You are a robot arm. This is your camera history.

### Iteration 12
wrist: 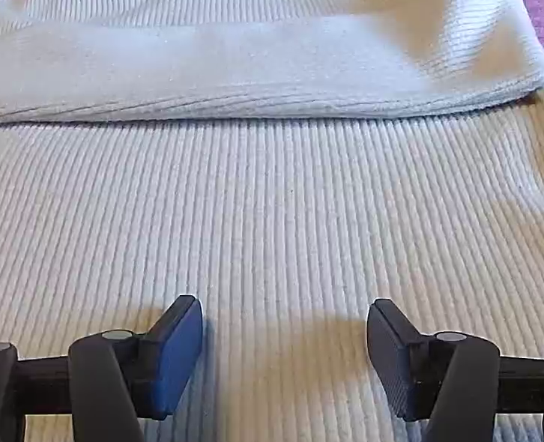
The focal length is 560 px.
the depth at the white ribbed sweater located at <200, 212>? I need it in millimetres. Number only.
186

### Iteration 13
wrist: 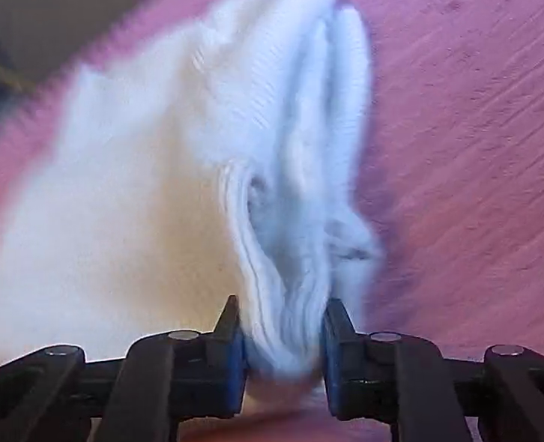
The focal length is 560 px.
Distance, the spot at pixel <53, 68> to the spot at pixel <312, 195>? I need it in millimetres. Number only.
2038
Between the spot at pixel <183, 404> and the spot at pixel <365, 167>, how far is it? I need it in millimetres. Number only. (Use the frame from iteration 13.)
134

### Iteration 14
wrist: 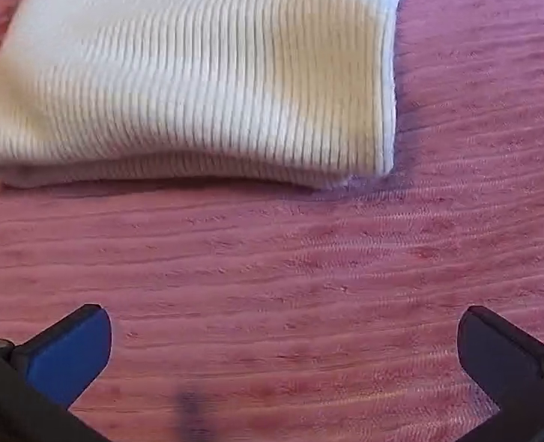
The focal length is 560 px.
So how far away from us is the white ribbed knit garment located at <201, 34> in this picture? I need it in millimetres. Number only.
221
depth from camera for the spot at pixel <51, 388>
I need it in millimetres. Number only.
98
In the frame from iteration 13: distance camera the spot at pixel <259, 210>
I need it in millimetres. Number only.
145
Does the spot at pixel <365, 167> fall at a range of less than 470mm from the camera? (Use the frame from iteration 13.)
Yes.
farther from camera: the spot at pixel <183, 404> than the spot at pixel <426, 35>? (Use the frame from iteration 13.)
No.
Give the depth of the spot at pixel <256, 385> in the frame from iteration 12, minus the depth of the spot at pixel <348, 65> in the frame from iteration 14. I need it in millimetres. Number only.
-60
